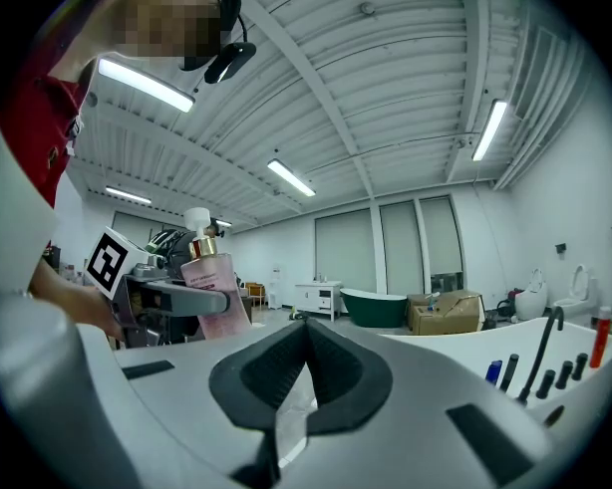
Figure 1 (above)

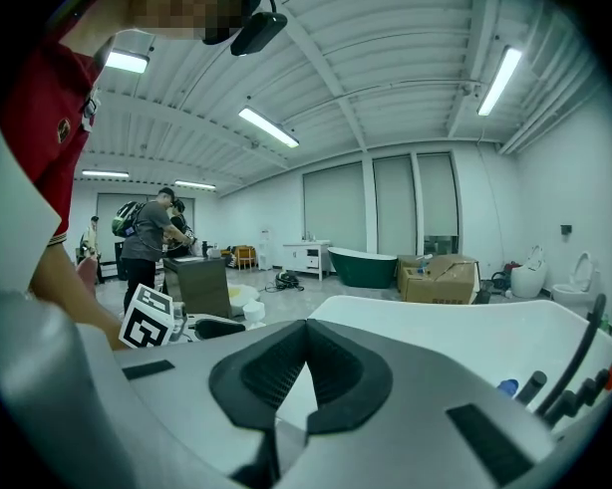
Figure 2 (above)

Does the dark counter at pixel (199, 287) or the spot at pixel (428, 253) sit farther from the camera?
The spot at pixel (428, 253)
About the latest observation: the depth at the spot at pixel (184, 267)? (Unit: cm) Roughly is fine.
Approx. 115cm
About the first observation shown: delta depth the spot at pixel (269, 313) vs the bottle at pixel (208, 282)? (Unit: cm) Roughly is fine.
Approx. 351cm
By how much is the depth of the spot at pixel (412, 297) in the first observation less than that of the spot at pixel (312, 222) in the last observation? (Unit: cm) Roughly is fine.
159cm
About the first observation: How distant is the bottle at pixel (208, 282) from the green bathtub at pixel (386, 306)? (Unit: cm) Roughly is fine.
Approx. 294cm
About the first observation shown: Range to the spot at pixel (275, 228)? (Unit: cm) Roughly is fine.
Approx. 510cm
